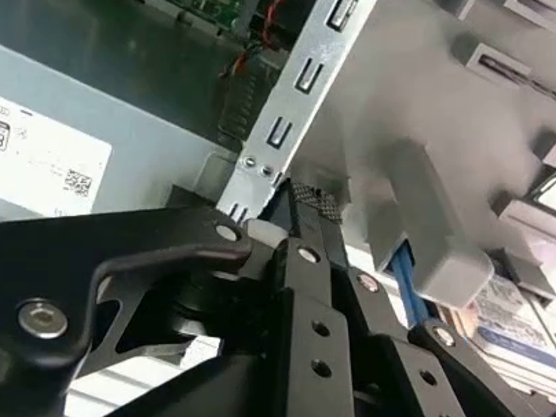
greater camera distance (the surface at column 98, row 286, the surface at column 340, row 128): the surface at column 340, row 128
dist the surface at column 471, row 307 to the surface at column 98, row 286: 279 mm
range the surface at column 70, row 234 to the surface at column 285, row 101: 112 mm
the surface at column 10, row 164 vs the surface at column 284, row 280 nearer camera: the surface at column 284, row 280
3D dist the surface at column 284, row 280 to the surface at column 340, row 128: 271 mm
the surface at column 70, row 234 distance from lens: 89 mm
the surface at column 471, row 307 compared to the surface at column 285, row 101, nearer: the surface at column 285, row 101
